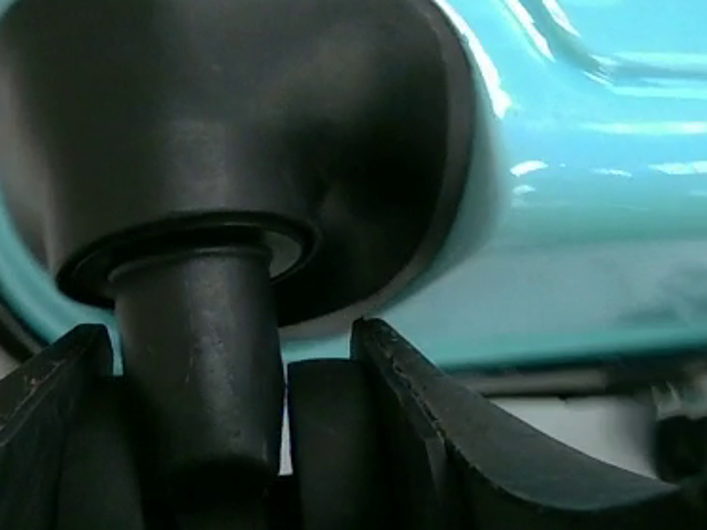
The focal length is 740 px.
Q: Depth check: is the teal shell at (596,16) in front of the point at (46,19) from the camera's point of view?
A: no
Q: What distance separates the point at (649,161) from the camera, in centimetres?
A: Estimated at 13.6 cm.
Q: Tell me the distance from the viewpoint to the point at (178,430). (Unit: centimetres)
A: 9.8 cm from the camera.
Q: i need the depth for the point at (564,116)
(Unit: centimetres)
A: Looks like 13.3 cm.
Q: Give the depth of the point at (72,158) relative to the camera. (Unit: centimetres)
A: Depth: 10.1 cm.
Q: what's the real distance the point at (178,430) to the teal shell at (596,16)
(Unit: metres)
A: Somewhere around 0.103 m.
